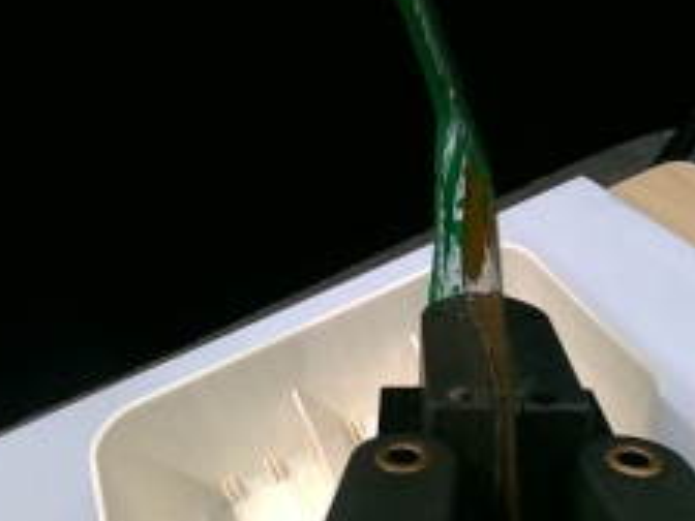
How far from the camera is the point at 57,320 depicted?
1127mm

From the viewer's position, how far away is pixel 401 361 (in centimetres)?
38.0

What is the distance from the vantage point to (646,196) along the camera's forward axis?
556mm

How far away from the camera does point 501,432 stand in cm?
7.4

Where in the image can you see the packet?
(457, 206)

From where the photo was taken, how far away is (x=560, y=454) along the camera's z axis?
0.240ft

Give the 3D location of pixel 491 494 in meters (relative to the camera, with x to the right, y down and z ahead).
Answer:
(0.017, 0.027, 0.075)

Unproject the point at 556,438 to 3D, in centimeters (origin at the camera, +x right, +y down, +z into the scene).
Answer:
(2.4, 2.0, 7.3)

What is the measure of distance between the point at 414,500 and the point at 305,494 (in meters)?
0.328

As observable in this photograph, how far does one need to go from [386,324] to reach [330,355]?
0.112 feet

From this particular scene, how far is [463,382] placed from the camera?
80 millimetres

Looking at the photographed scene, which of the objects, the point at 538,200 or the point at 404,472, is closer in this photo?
the point at 404,472

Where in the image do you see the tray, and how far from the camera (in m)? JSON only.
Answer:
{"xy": [221, 451], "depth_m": 0.364}

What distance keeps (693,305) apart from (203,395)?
311 millimetres

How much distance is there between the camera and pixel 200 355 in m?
0.479

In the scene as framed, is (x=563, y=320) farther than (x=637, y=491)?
Yes

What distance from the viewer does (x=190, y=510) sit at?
1.191 ft

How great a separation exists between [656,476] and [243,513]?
342 mm
